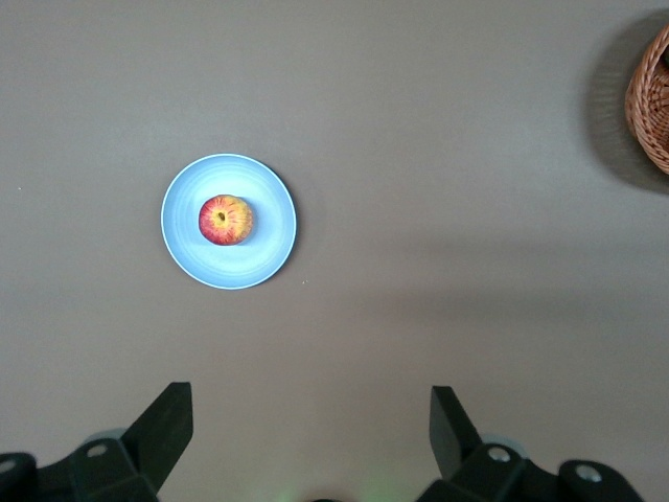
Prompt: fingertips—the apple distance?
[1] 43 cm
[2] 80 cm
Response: [1]

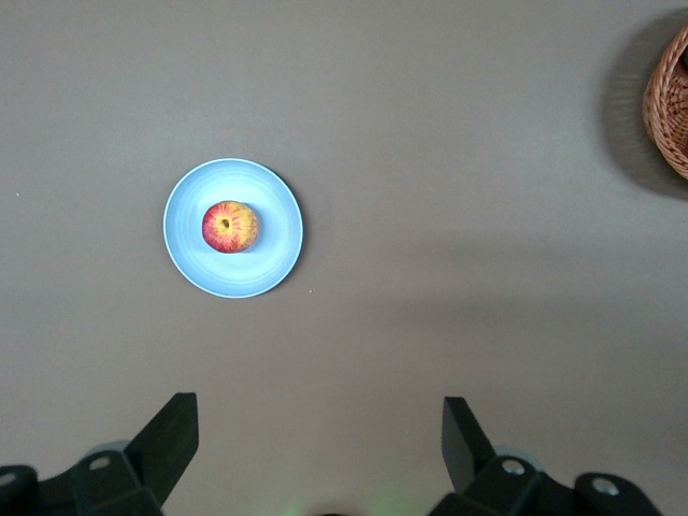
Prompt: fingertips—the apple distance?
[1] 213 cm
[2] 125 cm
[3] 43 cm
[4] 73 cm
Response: [3]

